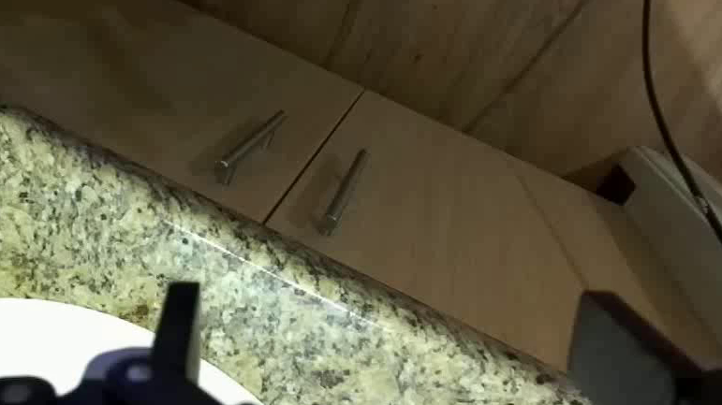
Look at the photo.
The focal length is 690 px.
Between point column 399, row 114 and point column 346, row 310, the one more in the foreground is point column 346, row 310.
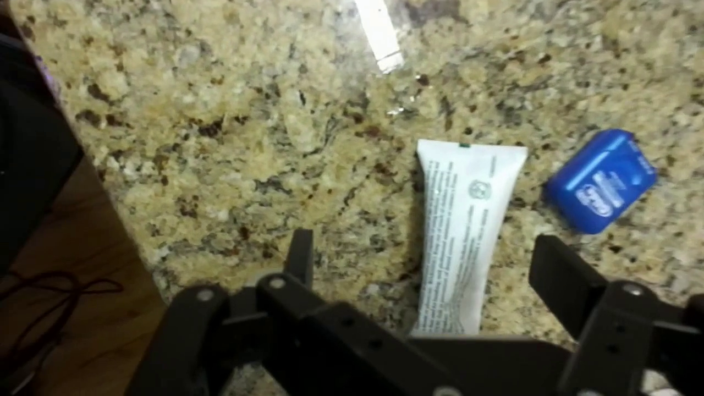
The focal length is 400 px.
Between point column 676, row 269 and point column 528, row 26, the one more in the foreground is point column 528, row 26.
